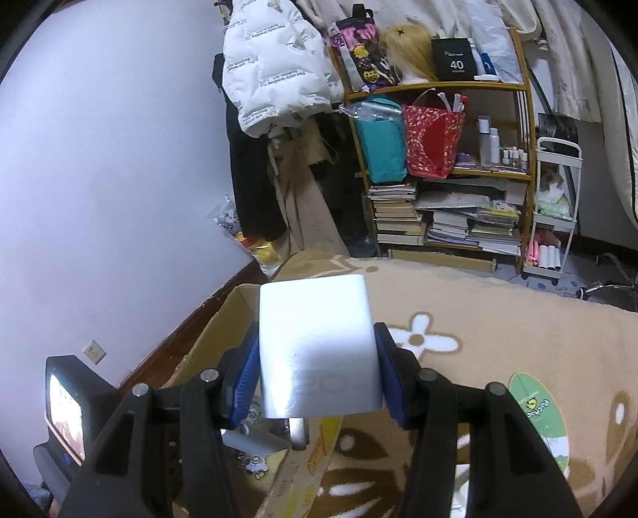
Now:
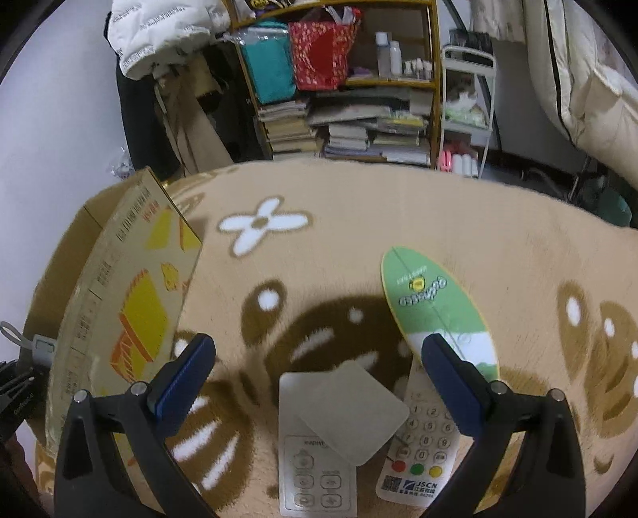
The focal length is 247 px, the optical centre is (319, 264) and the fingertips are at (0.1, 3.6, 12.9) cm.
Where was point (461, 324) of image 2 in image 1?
[553, 431]
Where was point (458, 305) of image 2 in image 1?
[554, 419]
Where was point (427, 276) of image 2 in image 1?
[538, 398]
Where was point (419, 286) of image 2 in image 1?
[532, 405]
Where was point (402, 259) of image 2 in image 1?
[523, 384]
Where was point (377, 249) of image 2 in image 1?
[506, 374]
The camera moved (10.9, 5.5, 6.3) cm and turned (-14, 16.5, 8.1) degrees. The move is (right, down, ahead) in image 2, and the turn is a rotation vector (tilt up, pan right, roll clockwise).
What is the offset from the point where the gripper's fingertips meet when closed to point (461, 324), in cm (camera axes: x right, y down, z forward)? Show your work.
In image 1: (553, 431)
Lens distortion: too large to triangulate
Depth by eye: about 13.9 cm
Right of the camera: about 9.4 cm
Down from the camera: about 3.9 cm
Offset = (right, down, depth) - fingertips = (9.4, 3.9, 13.9) - (0.1, 3.6, 12.9) = (9.3, 0.3, 1.0) cm
Between the fingers? no
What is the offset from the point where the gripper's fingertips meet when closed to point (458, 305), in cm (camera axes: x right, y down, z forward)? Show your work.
In image 1: (554, 419)
Lens distortion: too large to triangulate
Depth by eye: about 14.8 cm
Right of the camera: about 9.6 cm
Down from the camera: about 2.8 cm
Offset = (right, down, depth) - fingertips = (9.6, 2.8, 14.8) - (0.1, 3.6, 12.9) = (9.5, -0.8, 1.9) cm
Between the fingers? no
